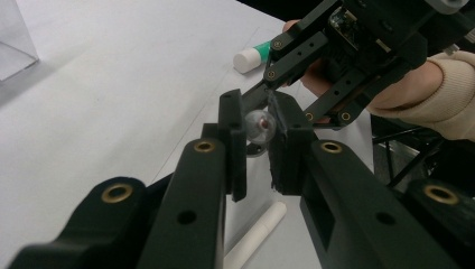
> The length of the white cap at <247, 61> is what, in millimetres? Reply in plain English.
I'd guess 35 mm.
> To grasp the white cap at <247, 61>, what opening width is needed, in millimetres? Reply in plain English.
Looks like 24 mm.
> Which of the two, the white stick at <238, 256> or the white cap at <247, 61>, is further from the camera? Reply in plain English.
My answer is the white cap.
